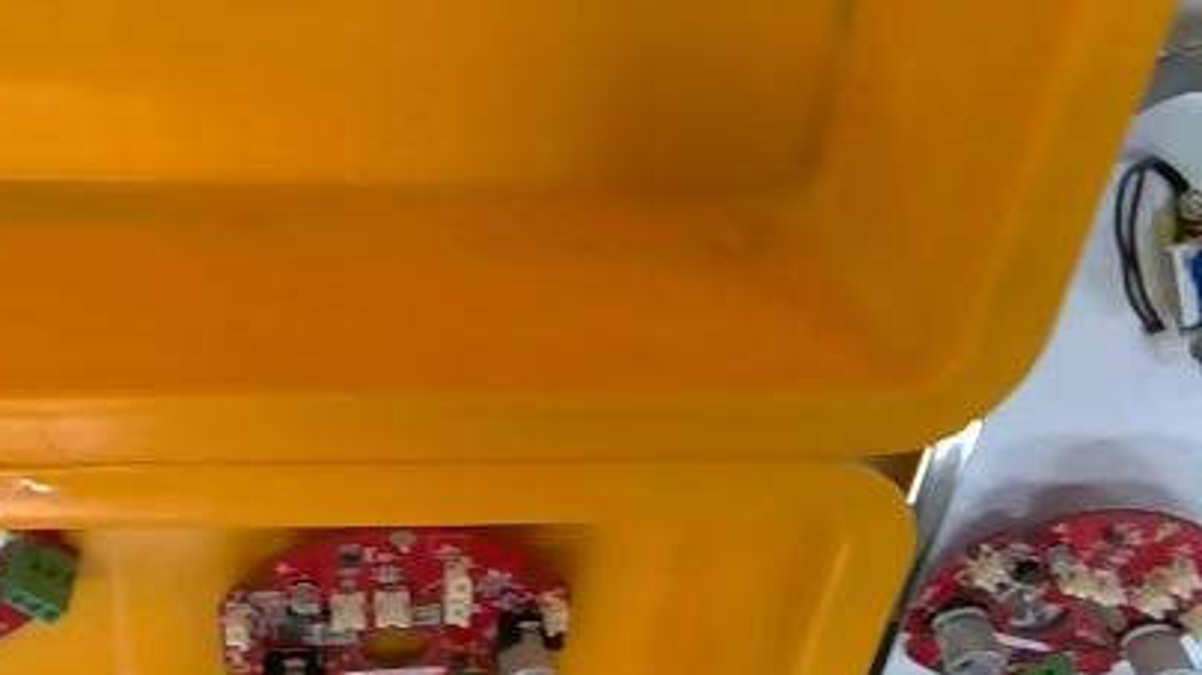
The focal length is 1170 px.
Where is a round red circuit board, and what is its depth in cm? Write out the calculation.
Location: (382, 622)
Endpoints: (221, 624), (566, 624)
Span in the image = 566 - 221 = 345 px
Real span ~ 8.8 cm
Distance = focal length * real span / span in the image = 1170 * 8.8 / 345 = 29.8 cm
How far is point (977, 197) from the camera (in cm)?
20.5
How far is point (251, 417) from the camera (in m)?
0.201
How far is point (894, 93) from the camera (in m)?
0.234
